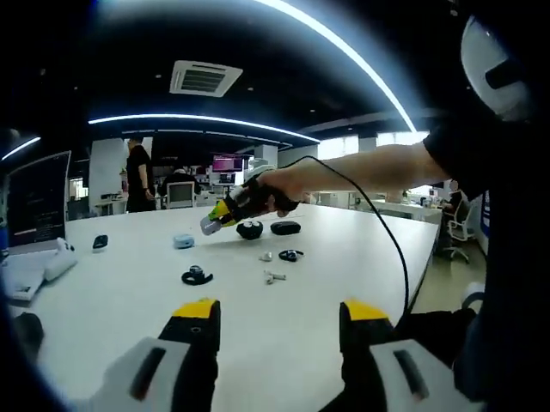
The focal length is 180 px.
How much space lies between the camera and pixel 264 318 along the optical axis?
0.553ft

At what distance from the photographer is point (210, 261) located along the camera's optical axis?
30.6 centimetres

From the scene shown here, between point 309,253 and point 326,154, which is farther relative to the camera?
point 326,154

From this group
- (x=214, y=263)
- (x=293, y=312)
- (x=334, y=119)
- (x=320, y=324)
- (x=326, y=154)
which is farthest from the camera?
(x=326, y=154)

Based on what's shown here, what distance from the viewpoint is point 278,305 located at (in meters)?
0.193

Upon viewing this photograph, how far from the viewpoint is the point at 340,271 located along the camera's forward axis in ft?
0.913

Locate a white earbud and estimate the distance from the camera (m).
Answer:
[275, 277], 0.257 m

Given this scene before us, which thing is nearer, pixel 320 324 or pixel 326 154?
pixel 320 324

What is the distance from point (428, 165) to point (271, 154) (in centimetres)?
621.7

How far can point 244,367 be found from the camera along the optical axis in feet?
0.340

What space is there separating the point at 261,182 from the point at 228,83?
2.585 metres

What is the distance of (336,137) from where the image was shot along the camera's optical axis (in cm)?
514.5

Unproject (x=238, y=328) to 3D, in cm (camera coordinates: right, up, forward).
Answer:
(-4.0, -11.0, 15.1)

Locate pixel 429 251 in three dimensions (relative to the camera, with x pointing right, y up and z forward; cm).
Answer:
(37.1, -8.8, 33.0)

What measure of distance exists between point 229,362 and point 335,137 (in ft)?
19.617

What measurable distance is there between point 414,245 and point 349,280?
0.981 ft

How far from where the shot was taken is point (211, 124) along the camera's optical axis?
13.898ft

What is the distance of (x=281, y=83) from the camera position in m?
2.481

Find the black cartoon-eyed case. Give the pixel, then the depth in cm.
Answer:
(249, 229), 45.3 cm
